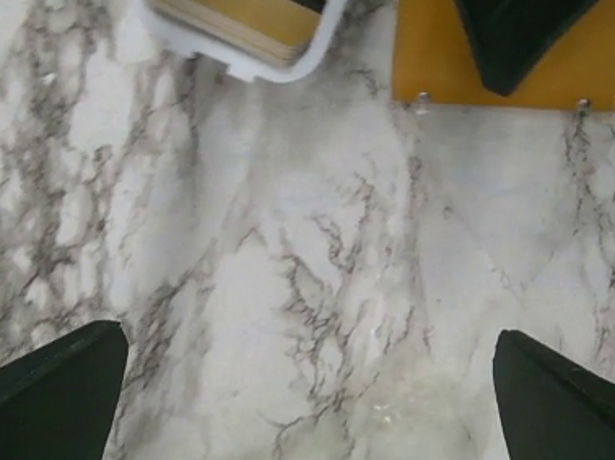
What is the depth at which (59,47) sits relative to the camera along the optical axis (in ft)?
1.27

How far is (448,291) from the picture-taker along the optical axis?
319 millimetres

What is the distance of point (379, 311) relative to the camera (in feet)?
1.08

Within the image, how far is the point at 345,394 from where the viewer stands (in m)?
0.34

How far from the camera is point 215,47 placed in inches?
12.03

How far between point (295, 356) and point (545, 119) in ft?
0.58

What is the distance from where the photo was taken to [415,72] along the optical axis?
31.2cm

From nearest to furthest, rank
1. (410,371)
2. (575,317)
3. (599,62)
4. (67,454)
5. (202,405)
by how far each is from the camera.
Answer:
(67,454) → (599,62) → (575,317) → (410,371) → (202,405)

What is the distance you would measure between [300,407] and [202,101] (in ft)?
0.58

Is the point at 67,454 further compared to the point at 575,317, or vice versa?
the point at 575,317

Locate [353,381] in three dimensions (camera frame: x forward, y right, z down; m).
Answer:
(0.337, 0.025, 0.081)

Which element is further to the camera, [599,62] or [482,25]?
[599,62]

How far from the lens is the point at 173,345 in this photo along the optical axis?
0.37 metres

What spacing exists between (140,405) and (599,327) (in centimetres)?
26.1

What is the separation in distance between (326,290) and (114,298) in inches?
5.23

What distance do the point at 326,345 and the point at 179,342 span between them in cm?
8.9

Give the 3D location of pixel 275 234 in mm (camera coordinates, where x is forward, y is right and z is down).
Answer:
(348, -17, 3)

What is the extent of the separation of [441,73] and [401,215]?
71mm

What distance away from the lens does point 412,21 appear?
0.31 metres

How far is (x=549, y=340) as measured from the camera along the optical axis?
0.30 meters

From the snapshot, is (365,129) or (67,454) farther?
(365,129)

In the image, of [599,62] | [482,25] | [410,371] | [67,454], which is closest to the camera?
[67,454]

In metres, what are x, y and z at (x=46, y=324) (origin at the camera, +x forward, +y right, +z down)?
(0.401, -0.163, 0.059)
